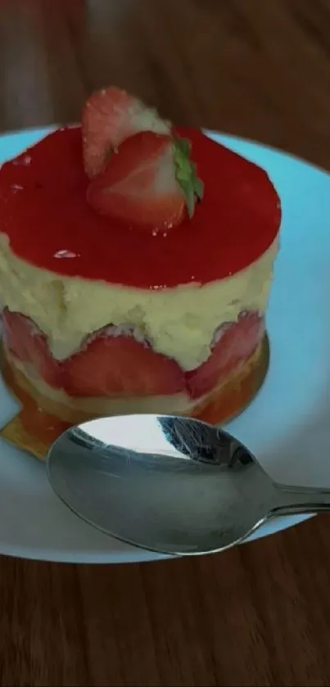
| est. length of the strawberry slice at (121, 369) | 3.0 cm |
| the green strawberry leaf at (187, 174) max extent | 2.0 cm |
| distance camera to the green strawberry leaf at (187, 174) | 31.0 cm |
